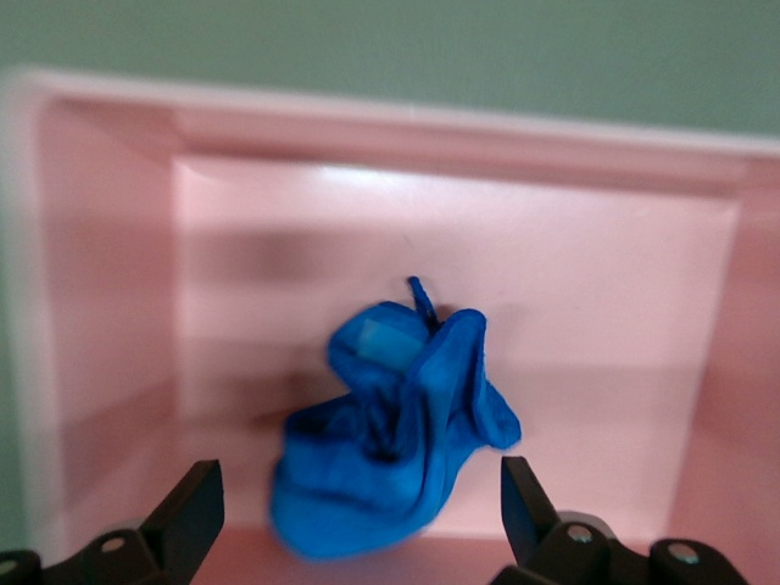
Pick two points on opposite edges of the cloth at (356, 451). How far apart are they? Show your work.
Physical size ≈ 15.8 cm
Edges: (273, 528), (484, 334)
Size in the image = √((484 − 273)² + (528 − 334)²) = 287 px
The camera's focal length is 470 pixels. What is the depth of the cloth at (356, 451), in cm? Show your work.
Depth = focal length × physical size / size in the image = 470 × 15.8 / 287 = 25.9 cm
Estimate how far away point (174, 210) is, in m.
0.240
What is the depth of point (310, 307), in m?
0.252
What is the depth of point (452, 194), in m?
0.241
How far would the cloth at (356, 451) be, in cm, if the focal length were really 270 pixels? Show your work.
Depth = focal length × physical size / size in the image = 270 × 15.8 / 287 = 14.9 cm
